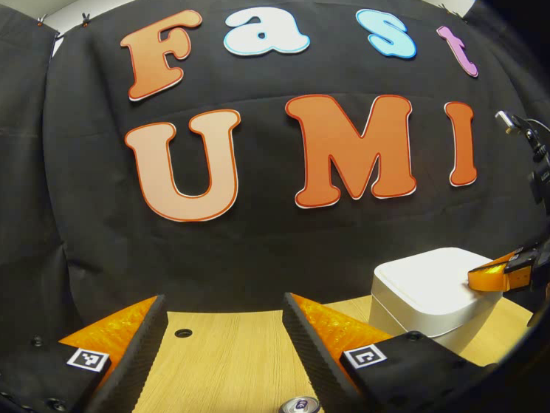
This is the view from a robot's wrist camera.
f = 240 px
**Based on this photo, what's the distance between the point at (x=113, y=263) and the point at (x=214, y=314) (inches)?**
The actual distance between the point at (x=113, y=263) and the point at (x=214, y=314) is close to 13.9 in.

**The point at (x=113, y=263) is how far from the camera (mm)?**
Along the camera's viewing axis, the point at (x=113, y=263) is 555 mm out.

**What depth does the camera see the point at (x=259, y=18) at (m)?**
Along the camera's viewing axis, the point at (x=259, y=18) is 0.493 m out.

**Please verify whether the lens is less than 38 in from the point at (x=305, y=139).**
yes

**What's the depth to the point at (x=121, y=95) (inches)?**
From where the picture was taken, the point at (x=121, y=95) is about 19.9 in away.

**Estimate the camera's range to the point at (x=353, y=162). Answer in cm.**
The point at (x=353, y=162) appears at a camera distance of 56.7 cm.

